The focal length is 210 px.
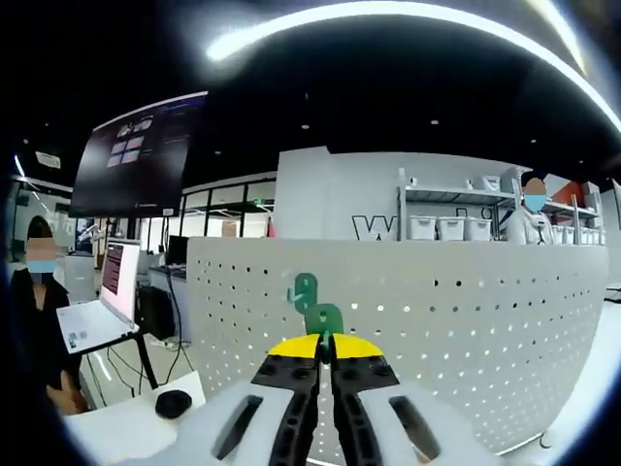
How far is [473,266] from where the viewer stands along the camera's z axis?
0.158 metres

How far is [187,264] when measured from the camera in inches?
11.02

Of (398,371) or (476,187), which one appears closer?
(398,371)

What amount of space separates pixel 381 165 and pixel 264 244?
111.27 inches

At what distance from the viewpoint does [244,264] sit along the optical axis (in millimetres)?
238

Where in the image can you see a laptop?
(92,325)

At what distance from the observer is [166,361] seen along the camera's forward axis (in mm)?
1180

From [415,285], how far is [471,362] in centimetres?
11.7

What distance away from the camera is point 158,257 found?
2883mm

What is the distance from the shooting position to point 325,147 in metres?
2.870

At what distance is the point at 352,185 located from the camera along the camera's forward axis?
2.775 m

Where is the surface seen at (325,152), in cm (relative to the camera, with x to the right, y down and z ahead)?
(3.8, -128.1, 287.5)

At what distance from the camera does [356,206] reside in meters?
2.737

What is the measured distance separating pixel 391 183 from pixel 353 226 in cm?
79.9

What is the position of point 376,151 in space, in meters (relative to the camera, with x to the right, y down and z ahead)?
(0.786, -1.266, 2.733)

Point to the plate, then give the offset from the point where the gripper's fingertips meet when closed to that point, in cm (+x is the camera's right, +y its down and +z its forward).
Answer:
(446, 320), offset (10.9, 2.5, 3.4)

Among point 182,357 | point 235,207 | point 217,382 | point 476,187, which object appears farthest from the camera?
point 235,207

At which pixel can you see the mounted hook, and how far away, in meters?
(305, 287), 0.209 meters

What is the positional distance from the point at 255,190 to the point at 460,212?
3603 millimetres

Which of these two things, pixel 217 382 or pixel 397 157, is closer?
pixel 217 382
